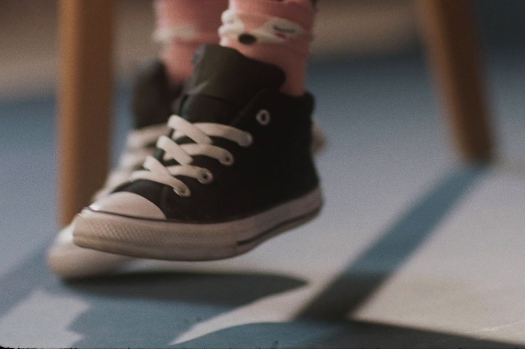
From the camera, how far is the pink sock at (271, 32) (centimeters)? Answer in a sentence.
The pink sock at (271, 32) has a depth from the camera of 80.7 centimeters.
Which is further into the scene, the white rubber toe cap at (80, 258) or the white shoelace at (188, 151)? Answer in a sentence.
Of the white rubber toe cap at (80, 258) and the white shoelace at (188, 151), the more distant from the viewpoint is the white rubber toe cap.
Figure out the length of the black sneaker at (216, 170). In centimeters, please. Answer in a sentence.
The estimate for the length of the black sneaker at (216, 170) is 17.2 centimeters.
Estimate the actual length of the white rubber toe cap at (80, 258). In centimeters, please. Answer in a sentence.
The longest visible dimension of the white rubber toe cap at (80, 258) is 6.9 centimeters.
